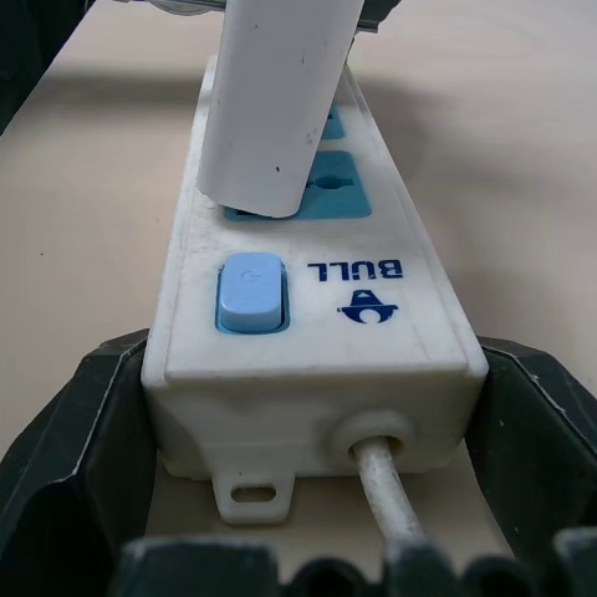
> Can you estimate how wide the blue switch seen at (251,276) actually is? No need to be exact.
roughly 1 centimeter
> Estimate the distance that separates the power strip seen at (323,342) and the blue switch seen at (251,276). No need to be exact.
roughly 2 centimeters
